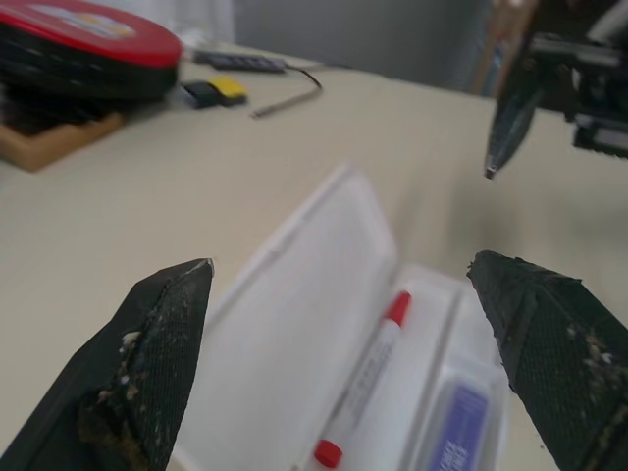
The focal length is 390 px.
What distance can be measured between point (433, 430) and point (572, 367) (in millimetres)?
170

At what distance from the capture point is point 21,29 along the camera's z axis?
13.59 inches

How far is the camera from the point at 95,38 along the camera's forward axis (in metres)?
0.397

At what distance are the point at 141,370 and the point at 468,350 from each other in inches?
9.39

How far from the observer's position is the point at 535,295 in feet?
0.252

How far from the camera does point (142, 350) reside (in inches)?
2.45

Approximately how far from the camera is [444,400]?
0.741 feet

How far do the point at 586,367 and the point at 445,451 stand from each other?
0.168 meters

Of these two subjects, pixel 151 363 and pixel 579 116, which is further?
pixel 579 116

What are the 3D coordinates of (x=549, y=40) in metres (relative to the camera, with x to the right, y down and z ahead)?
(0.106, -0.089, 0.171)

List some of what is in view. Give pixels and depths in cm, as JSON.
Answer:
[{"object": "red marker", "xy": [368, 378], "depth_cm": 23.0}]

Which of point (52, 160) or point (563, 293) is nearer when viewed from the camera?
point (563, 293)

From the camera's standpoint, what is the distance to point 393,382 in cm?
23.3

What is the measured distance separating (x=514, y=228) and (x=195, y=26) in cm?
65.6

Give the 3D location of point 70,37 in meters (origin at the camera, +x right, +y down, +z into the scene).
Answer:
(-0.235, -0.193, 0.368)

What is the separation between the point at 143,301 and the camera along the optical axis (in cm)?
7.2

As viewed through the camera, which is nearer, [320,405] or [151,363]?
[151,363]

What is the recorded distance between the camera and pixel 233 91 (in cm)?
54.4
